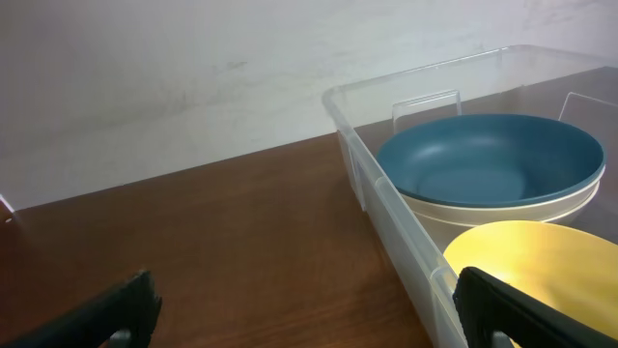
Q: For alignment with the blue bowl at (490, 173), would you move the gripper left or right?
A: right
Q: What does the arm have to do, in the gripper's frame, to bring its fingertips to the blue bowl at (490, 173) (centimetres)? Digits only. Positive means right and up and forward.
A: +21.3, -8.8, +26.2
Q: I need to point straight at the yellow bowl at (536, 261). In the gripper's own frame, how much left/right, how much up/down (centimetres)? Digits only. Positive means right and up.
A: +17.5, -9.2
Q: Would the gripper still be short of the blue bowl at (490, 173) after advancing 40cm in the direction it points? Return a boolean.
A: false
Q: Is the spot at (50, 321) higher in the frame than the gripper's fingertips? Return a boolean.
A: false
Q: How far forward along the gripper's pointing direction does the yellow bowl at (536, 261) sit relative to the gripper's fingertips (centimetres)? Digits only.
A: 11.5
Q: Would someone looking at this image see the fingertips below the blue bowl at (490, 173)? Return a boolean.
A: true
